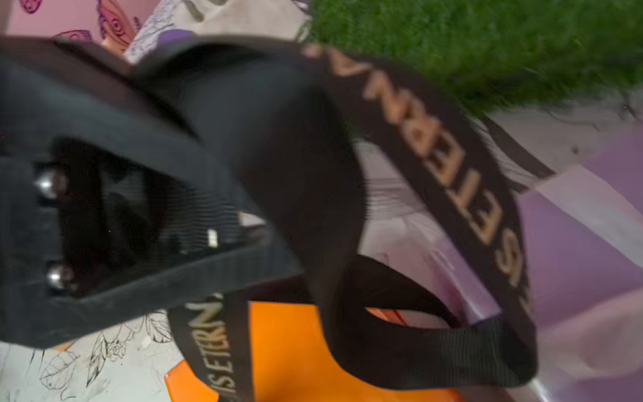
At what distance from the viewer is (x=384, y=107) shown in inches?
3.50

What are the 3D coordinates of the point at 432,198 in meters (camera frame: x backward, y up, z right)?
(-0.092, 0.000, 0.021)

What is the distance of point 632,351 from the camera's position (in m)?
0.187

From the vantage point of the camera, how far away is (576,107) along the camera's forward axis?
0.343 metres

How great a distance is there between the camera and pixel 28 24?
59.5 cm

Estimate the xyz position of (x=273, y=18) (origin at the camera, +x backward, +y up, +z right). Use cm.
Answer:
(-52.6, 20.2, -6.4)

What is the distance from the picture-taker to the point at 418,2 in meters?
0.403

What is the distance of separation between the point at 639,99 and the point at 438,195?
0.983ft

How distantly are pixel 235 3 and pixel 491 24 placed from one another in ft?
1.105

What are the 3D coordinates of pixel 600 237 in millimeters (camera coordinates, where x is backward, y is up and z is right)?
(-213, -17, 115)

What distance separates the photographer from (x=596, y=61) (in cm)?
32.8

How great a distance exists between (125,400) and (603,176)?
362 mm

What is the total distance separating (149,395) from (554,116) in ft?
1.214

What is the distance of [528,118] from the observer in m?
0.351

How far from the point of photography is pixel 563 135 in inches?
13.23

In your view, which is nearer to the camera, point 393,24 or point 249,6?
point 393,24

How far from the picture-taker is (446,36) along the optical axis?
14.74 inches

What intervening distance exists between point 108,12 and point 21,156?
0.766 m
